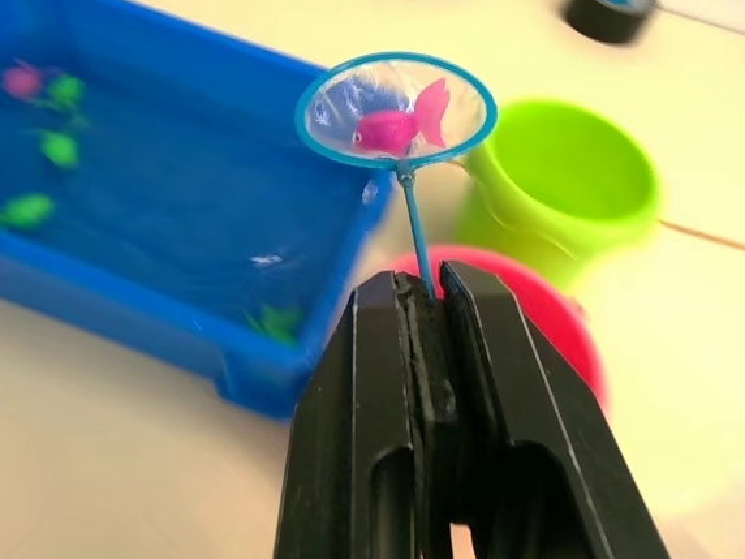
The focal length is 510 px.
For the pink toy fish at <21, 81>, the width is 0.025 m.
